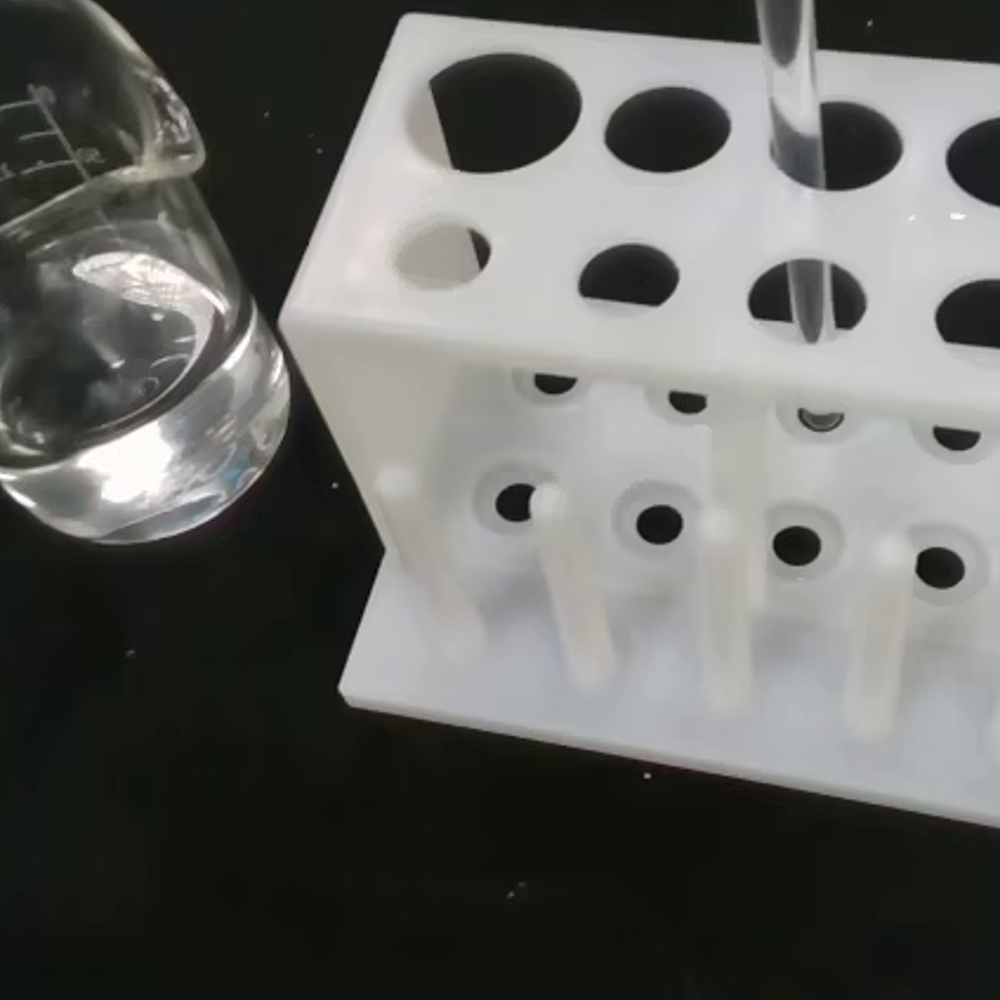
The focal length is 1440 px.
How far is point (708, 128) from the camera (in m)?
0.25
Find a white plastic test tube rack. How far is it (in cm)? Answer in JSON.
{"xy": [850, 479], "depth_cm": 29.6}
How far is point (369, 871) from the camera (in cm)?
26.8
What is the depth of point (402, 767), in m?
0.28
